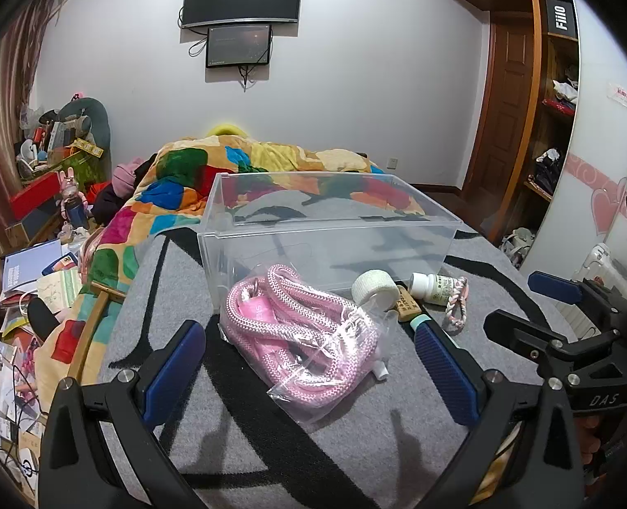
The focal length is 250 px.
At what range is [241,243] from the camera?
0.596 feet

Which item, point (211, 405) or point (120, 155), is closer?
point (211, 405)

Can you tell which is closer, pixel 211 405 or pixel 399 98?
pixel 211 405

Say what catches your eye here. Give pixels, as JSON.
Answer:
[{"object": "wooden wardrobe", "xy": [550, 112]}, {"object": "bagged pink rope", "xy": [293, 330]}, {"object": "empty clear plastic bin", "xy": [327, 228]}]

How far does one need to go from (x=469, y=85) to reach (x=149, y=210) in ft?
8.52

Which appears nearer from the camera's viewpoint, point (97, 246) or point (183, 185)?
point (97, 246)

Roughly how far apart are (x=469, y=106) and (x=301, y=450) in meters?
2.68

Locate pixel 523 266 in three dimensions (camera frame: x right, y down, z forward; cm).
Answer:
(118.7, 7.5, 105.6)

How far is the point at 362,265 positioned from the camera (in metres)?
0.23

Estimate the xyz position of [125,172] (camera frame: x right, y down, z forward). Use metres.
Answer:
(-0.705, -0.304, 0.716)

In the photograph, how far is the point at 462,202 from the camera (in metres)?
2.14

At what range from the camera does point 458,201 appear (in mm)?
2157

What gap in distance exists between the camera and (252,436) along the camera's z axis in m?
0.12

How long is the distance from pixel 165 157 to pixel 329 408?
2.506ft

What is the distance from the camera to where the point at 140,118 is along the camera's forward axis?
3.958 ft

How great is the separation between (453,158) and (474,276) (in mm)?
2370

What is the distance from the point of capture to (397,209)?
0.36 meters

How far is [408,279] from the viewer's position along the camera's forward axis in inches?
10.33
